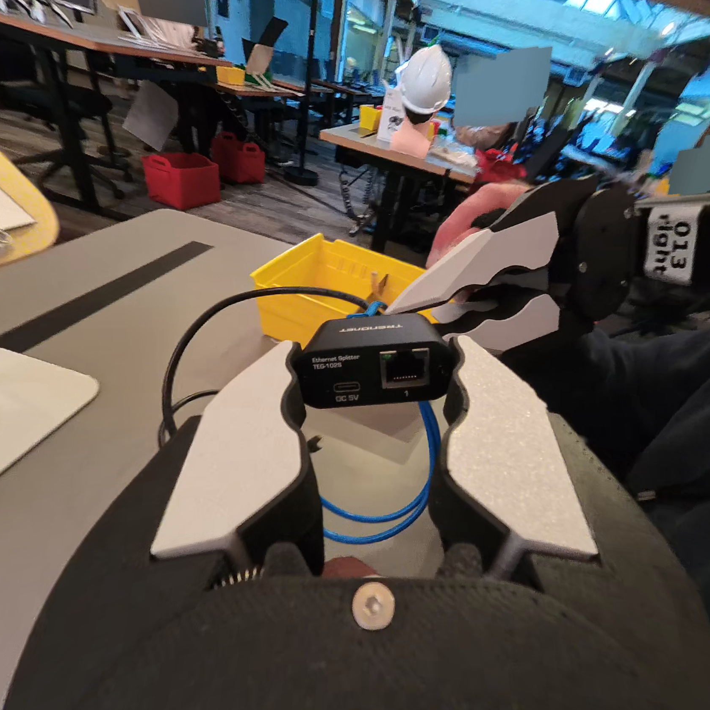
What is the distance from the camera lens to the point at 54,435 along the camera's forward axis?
368 millimetres

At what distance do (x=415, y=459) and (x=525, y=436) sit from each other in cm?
35.4

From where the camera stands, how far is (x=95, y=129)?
361.8 cm

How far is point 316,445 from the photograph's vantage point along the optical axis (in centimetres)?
40.7

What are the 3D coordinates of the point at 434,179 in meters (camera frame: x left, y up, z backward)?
(-0.393, 0.843, -1.670)

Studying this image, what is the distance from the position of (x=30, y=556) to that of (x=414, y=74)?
5.979 ft

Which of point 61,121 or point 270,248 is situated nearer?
point 270,248

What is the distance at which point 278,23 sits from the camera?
2982mm

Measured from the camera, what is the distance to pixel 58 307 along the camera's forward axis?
0.519 m

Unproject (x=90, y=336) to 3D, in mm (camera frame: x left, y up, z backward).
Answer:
(352, 23, -486)

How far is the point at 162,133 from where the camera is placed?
10.305ft

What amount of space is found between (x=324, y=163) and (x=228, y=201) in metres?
2.188

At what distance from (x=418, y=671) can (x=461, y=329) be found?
147 mm

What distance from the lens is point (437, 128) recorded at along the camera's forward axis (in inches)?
82.79

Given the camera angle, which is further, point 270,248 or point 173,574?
point 270,248

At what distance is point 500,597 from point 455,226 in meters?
0.198

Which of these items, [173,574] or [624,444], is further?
[624,444]

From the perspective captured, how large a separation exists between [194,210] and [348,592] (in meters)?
3.036

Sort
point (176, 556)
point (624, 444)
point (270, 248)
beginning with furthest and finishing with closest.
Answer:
point (270, 248), point (624, 444), point (176, 556)

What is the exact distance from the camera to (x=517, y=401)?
90 millimetres

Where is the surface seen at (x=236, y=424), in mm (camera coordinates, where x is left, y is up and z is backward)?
(29, -18, -88)

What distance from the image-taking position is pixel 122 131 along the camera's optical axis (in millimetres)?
3794

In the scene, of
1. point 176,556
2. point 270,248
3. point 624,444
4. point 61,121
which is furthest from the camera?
point 61,121
